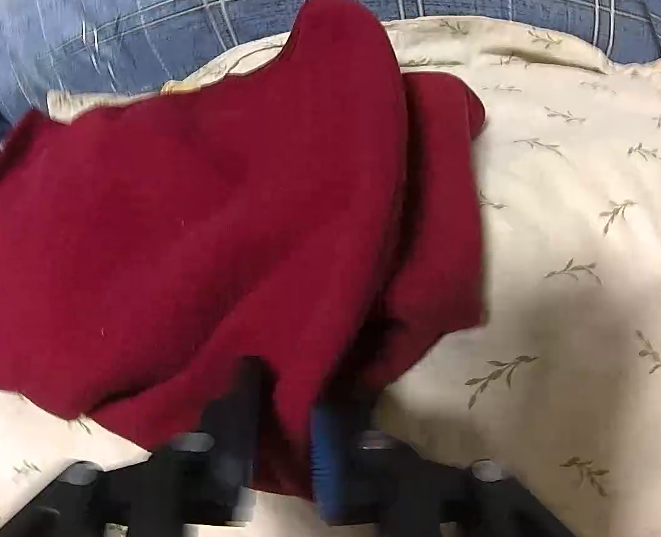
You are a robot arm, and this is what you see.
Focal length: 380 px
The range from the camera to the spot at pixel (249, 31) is 284 millimeters.
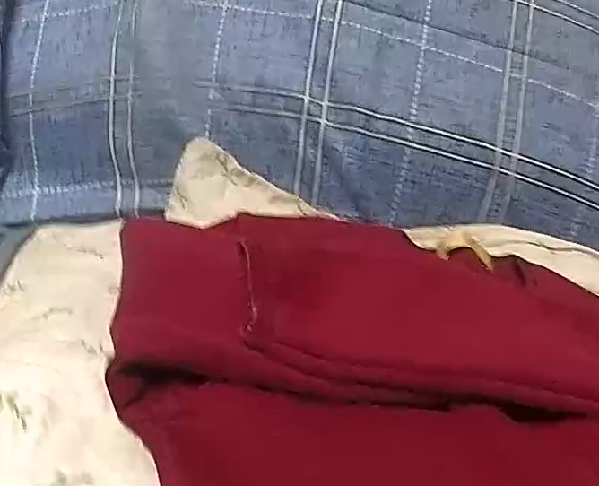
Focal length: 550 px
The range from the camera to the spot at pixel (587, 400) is 213 millimeters.
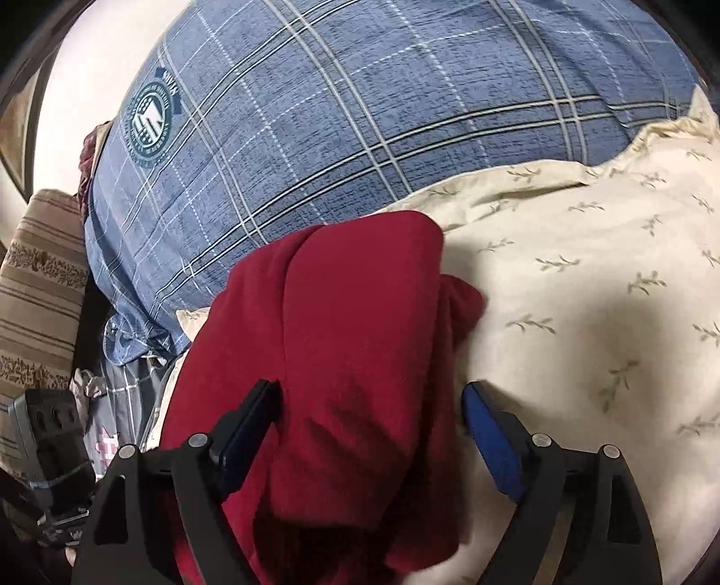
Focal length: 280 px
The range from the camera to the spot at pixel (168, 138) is 234 millimeters.
